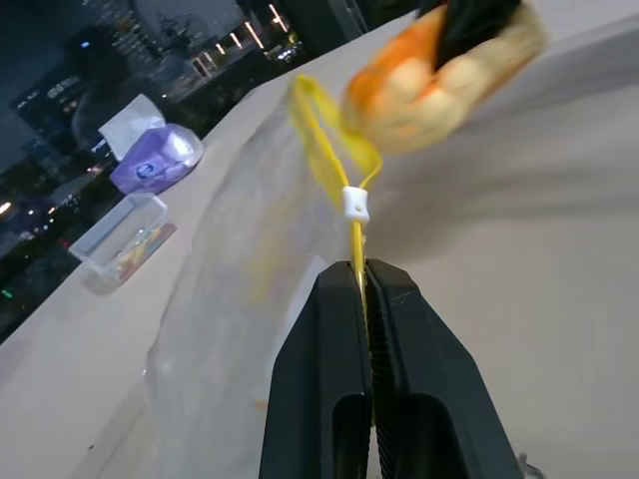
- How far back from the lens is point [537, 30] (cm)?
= 16.5
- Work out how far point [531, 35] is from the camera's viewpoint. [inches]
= 6.4
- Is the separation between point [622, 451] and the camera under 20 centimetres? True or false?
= True.
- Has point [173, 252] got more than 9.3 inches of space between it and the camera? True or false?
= True.
